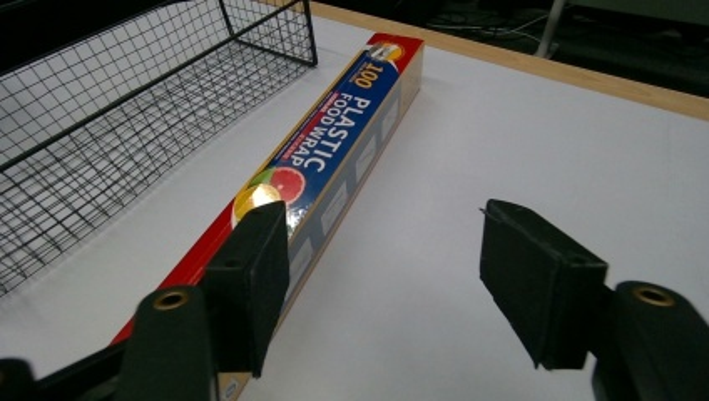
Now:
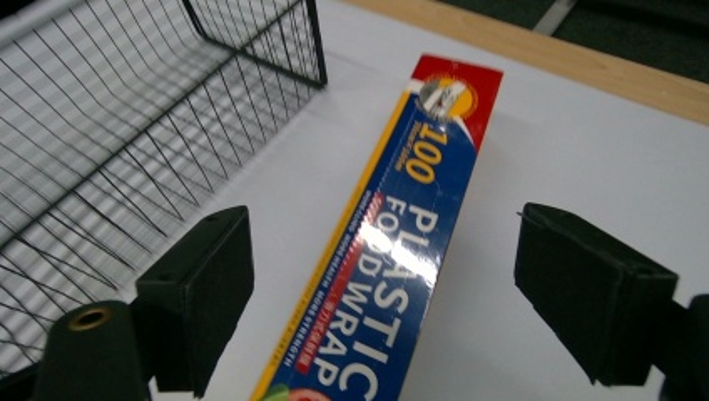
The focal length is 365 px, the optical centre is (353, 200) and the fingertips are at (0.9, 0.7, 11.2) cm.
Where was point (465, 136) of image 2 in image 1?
[394, 68]
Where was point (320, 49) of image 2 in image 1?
[312, 37]
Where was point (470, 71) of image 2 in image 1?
[402, 39]
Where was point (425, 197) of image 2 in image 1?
[364, 93]
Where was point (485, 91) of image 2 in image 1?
[410, 48]
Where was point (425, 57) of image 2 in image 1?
[376, 33]
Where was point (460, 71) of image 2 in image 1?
[396, 39]
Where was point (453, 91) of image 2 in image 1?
[391, 48]
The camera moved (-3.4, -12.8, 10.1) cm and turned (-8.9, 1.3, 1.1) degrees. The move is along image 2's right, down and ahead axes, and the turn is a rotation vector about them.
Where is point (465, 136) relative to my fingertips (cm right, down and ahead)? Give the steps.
In image 1: (394, 68)
Lens distortion: small
With the camera's turn undone = (394, 68) rotated by (8.9, -1.3, -1.1) degrees = (385, -1)
Disparity in y = -1 - 136 = -137 px
Pixels from centre = -1 - 200 = -201 px
Depth = (focal length × move down - pixels from centre × move ahead) / disparity = (365 × (-12.8) - (-201) × 10.1) / (-137) = (-4672 - (-2030.1)) / (-137) = -2641.9 / (-137) = 19.3 cm
Right of the camera = (x - centre x) × depth / focal length = (465 - 353) × 19.3 / 365 = 5.9 cm
Down from the camera = (y - centre y) × depth / focal length = (136 - 200) × 19.3 / 365 = -3.4 cm
Offset = (right, down, depth) - fingertips = (5.9, -3.4, 19.3) - (0.9, 0.7, 11.2) = (5.0, -4.1, 8.1) cm
Between the fingers? no
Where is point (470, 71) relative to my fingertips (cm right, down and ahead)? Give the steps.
In image 1: (402, 39)
Lens distortion: small
With the camera's turn undone = (402, 39) rotated by (8.9, -1.3, -1.1) degrees = (394, -35)
Disparity in y = -35 - 71 = -106 px
Pixels from centre = -35 - 200 = -235 px
Depth = (focal length × move down - pixels from centre × move ahead) / disparity = (365 × (-12.8) - (-235) × 10.1) / (-106) = (-4672 - (-2373.5)) / (-106) = -2298.5 / (-106) = 21.7 cm
Right of the camera = (x - centre x) × depth / focal length = (470 - 353) × 21.7 / 365 = 7.0 cm
Down from the camera = (y - centre y) × depth / focal length = (71 - 200) × 21.7 / 365 = -7.7 cm
Offset = (right, down, depth) - fingertips = (7.0, -7.7, 21.7) - (0.9, 0.7, 11.2) = (6.1, -8.4, 10.5) cm
Between the fingers? no
